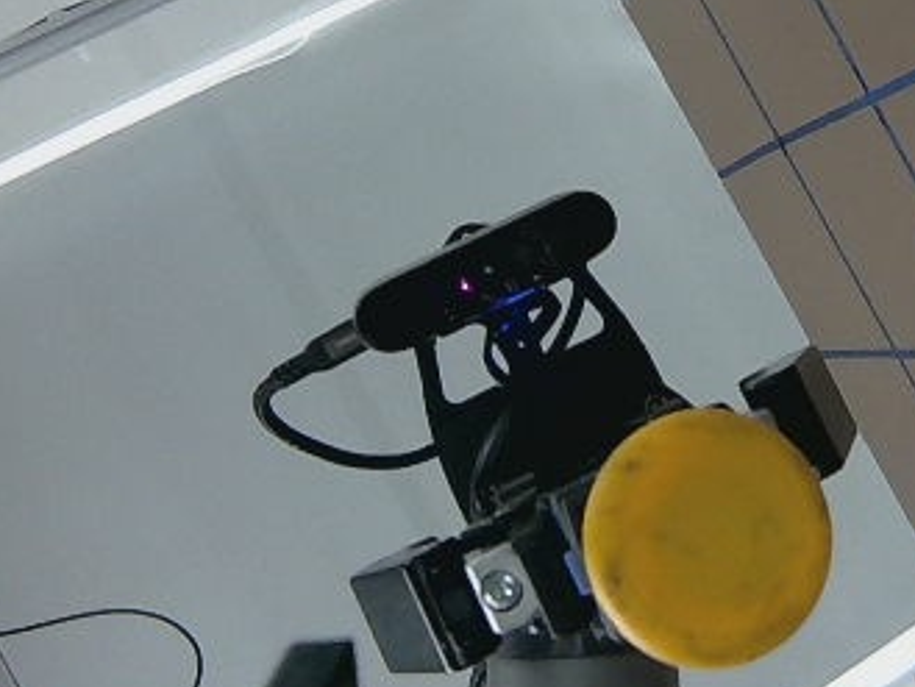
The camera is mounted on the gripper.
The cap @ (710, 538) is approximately 3.9 cm in width.
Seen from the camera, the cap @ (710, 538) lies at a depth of 19.7 cm.
